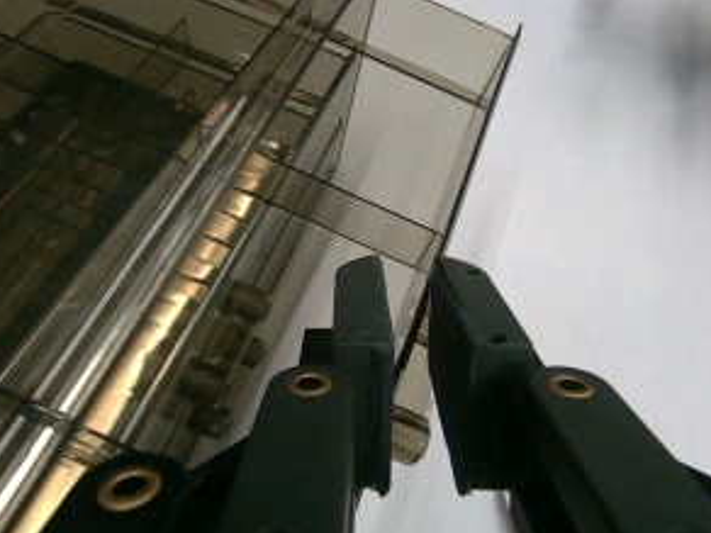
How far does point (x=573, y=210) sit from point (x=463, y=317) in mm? ~208 mm
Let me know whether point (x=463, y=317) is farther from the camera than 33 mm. Yes
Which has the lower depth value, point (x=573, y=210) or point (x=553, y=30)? Point (x=573, y=210)
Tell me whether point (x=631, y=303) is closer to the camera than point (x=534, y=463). No
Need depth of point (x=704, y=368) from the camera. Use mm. ~233 mm
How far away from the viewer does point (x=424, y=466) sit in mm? ~188 mm
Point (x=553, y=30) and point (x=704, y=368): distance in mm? ~229 mm
